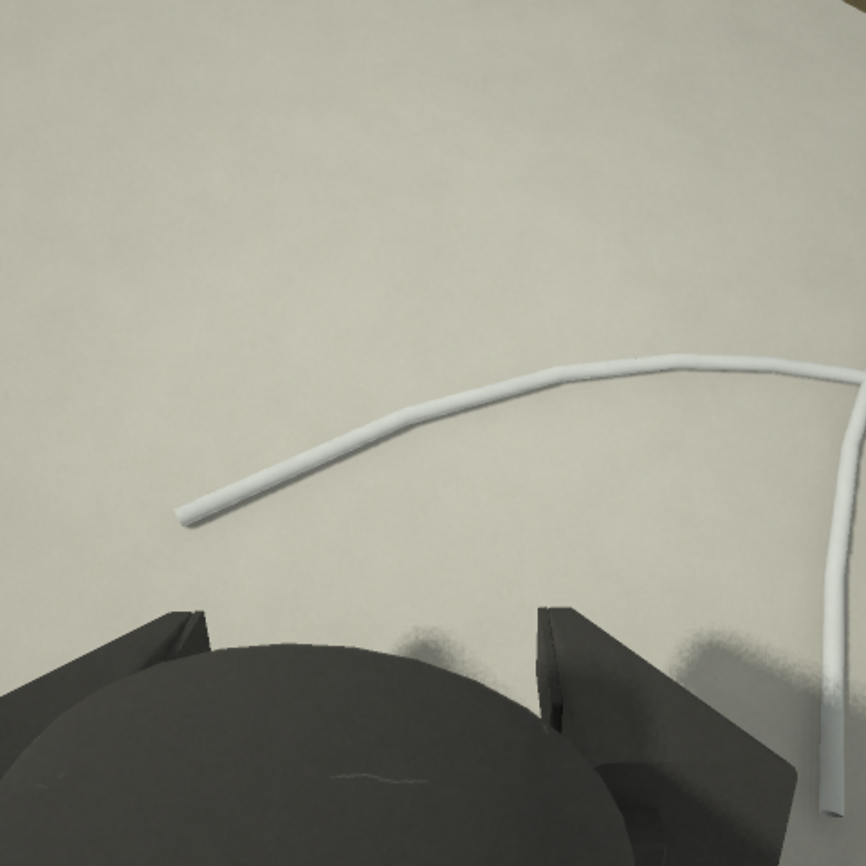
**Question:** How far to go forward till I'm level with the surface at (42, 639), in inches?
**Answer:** around 1.3 in

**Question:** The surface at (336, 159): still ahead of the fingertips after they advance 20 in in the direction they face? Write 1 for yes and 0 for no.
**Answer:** 0

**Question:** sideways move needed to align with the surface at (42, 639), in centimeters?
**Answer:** left: 8.9 cm

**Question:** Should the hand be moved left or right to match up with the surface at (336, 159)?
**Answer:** left

